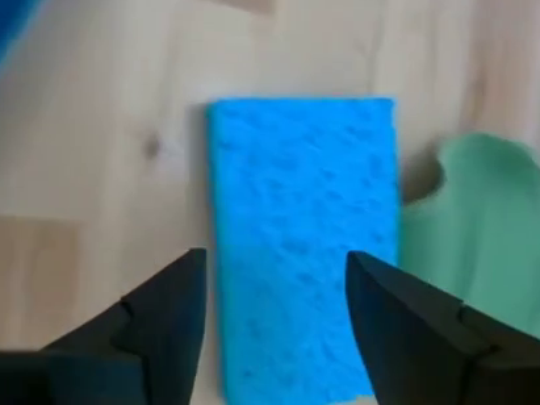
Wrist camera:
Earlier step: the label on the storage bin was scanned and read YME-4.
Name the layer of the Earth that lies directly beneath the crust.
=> The mantle.
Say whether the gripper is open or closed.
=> It is open.
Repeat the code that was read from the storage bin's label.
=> The storage bin's label read YME-4.
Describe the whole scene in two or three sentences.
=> A bright blue rectangular sponge lies on a light wooden surface, with a smooth green object with a curved edge to its right. Two black gripper fingers reach in from the bottom of the view, and a bit of something blue shows in the top left corner.
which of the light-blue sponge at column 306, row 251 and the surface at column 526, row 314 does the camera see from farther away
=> the surface at column 526, row 314
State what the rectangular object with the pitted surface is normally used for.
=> It is normally used for wiping and scrubbing things clean.
